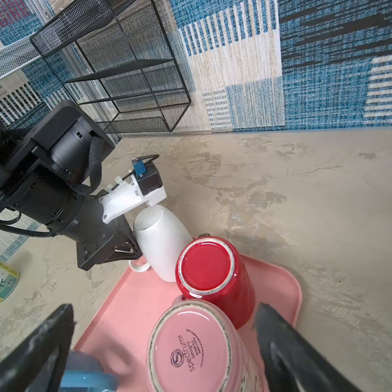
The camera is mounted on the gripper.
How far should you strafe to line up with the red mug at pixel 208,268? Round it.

Right 5 centimetres

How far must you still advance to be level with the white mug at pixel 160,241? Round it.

19 centimetres

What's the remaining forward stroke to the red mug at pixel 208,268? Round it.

13 centimetres

